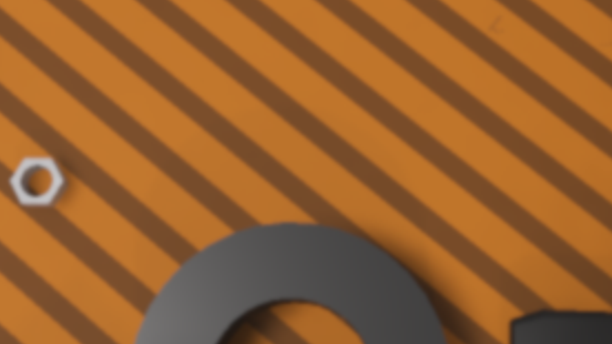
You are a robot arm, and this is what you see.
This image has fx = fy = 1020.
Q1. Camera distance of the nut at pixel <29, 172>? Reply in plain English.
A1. 219 millimetres or so.

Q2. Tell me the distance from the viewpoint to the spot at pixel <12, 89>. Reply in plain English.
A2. 225 millimetres or so.

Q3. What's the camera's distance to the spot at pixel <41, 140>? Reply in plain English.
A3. Approximately 223 millimetres.

